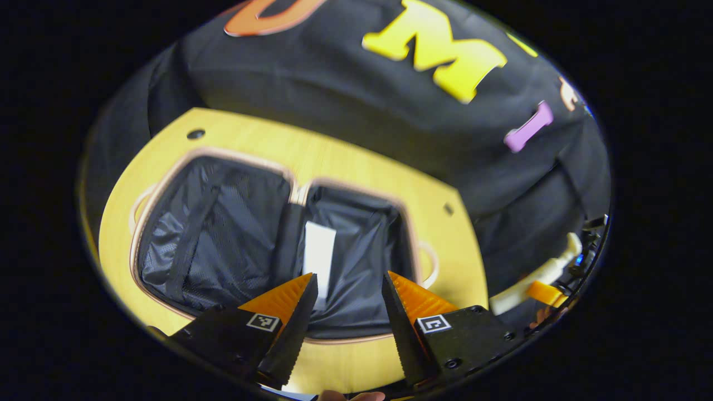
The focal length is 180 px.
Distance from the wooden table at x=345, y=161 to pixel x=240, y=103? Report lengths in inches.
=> 14.7 inches.
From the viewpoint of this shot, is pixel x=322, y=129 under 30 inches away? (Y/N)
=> Y.
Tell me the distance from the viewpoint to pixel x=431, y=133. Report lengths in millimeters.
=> 453 millimeters.
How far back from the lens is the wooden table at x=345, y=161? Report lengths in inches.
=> 18.8 inches.
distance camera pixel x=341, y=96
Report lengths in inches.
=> 14.1 inches.
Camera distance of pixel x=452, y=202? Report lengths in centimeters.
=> 64.0 centimeters.
